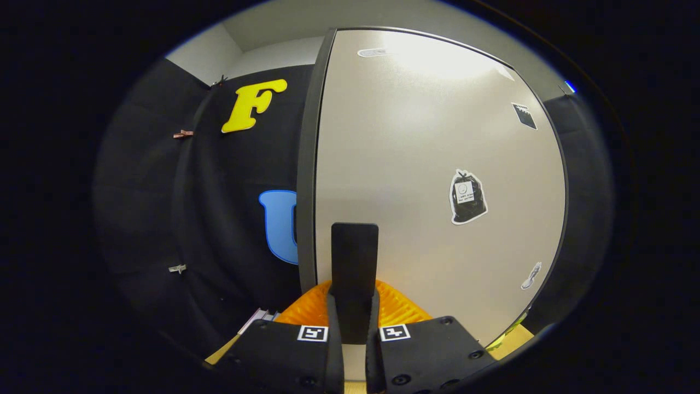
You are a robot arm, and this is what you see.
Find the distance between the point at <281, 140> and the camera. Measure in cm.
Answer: 52.2
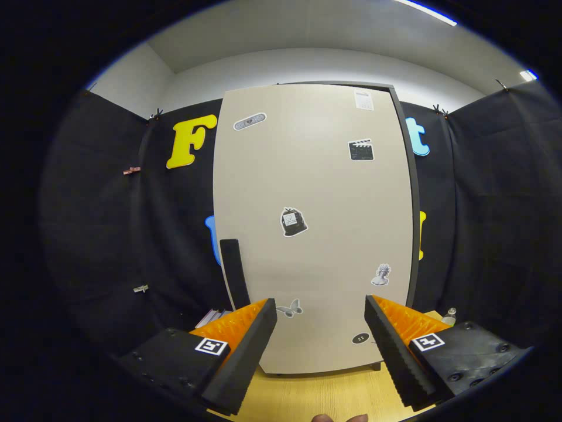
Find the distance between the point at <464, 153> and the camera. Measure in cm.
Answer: 76.5
